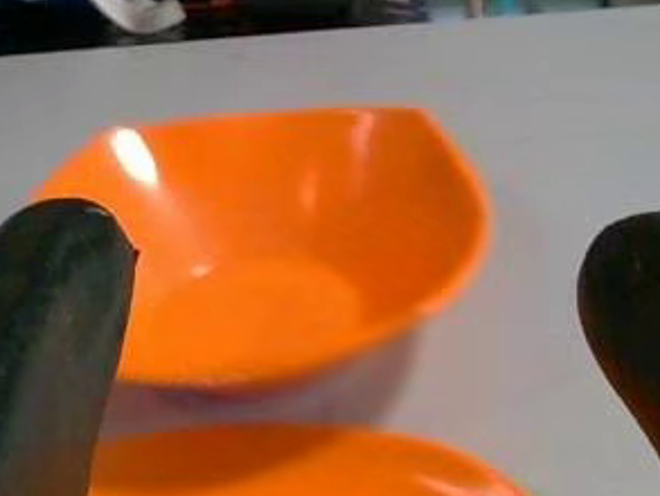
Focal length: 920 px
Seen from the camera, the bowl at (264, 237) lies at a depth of forty-two centimetres.
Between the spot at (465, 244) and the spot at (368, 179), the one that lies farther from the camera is the spot at (368, 179).
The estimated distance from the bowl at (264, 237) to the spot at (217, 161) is four centimetres.
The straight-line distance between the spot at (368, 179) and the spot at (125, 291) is thirty-one centimetres.
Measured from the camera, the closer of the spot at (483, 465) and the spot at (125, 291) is the spot at (125, 291).
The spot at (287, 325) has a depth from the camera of thirty-eight centimetres.
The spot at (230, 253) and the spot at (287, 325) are six centimetres apart.
